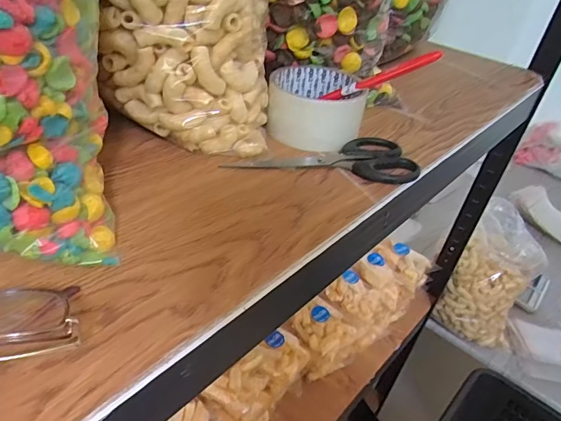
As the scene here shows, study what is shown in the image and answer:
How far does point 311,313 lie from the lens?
0.700 metres

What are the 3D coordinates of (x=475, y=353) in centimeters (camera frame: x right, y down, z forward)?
(38.8, 28.7, 91.9)

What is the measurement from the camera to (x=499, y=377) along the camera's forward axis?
2.750 ft

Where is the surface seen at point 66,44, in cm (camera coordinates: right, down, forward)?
(-10.7, -8.3, 21.4)

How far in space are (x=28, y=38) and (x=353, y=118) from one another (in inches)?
9.93

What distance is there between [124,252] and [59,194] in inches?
1.93

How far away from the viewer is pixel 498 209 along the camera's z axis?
906 millimetres

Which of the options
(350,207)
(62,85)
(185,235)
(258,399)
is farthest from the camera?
(258,399)

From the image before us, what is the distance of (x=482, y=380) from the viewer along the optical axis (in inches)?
33.74

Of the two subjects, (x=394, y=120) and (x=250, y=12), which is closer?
(x=250, y=12)

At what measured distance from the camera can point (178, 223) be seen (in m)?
0.272

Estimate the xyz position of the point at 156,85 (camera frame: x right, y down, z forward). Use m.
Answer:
(-0.090, -0.090, 0.312)

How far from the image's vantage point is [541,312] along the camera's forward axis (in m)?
1.074

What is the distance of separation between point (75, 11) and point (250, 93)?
154mm

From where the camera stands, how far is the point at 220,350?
0.236 m

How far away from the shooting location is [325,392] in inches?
27.21

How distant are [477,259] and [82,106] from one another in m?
0.778

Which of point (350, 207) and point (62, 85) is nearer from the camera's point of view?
point (62, 85)

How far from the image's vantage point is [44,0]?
19.4 cm

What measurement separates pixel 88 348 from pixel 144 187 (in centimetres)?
12.9

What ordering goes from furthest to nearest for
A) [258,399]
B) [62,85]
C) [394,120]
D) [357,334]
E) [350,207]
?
[357,334], [258,399], [394,120], [350,207], [62,85]

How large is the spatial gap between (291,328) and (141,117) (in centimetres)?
46.2

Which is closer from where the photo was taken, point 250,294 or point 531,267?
point 250,294
